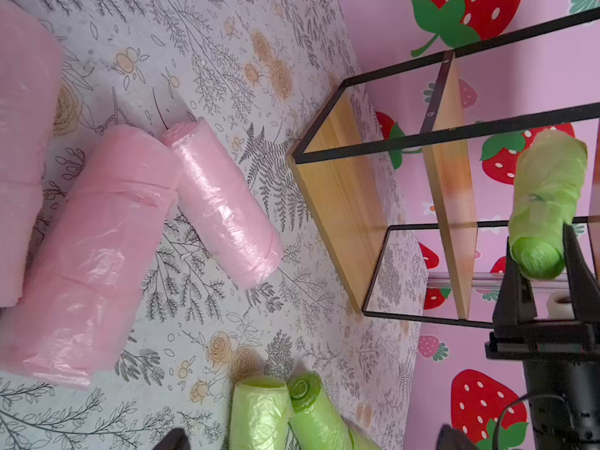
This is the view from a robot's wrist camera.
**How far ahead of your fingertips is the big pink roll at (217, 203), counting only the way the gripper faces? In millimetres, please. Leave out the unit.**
190

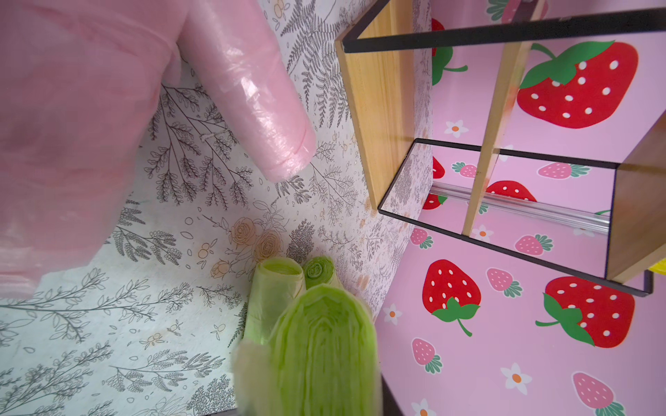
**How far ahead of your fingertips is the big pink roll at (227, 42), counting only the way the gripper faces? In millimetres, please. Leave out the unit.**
95

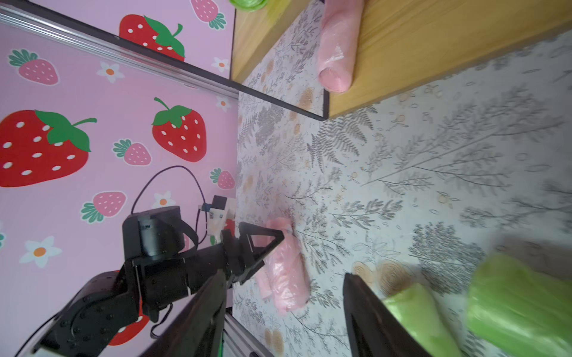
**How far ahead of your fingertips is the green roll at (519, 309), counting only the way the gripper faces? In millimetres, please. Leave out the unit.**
15

